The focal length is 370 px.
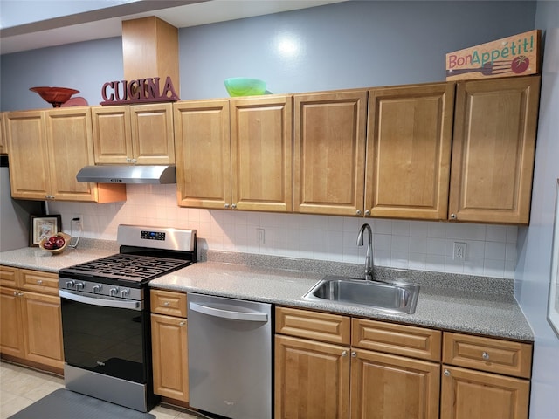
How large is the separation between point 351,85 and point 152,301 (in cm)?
196

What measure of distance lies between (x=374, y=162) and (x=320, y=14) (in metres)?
1.12

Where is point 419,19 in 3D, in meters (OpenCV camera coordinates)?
(0.86, -1.16, 2.26)

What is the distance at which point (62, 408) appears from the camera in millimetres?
2559

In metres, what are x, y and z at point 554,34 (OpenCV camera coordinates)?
(1.19, -0.76, 1.60)

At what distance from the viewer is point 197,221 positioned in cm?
302

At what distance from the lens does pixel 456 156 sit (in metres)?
1.98

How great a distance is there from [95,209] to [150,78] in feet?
4.63

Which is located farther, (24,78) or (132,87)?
(24,78)

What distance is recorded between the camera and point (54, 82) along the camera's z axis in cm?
343

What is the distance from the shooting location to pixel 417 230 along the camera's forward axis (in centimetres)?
240

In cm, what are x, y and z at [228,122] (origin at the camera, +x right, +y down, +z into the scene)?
(-34, -58, 245)

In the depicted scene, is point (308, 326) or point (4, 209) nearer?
point (308, 326)

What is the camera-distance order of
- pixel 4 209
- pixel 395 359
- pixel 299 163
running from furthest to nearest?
pixel 4 209
pixel 299 163
pixel 395 359

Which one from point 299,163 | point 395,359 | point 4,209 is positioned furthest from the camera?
point 4,209

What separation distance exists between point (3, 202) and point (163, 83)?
1853mm

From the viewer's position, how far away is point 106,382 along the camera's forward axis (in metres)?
2.62

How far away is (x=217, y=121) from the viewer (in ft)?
8.12

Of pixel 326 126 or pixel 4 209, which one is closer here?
pixel 326 126

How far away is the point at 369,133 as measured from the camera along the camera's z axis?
2139 millimetres

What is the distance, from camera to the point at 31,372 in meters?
3.04

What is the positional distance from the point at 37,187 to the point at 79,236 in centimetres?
60

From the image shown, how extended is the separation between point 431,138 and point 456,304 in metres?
0.93
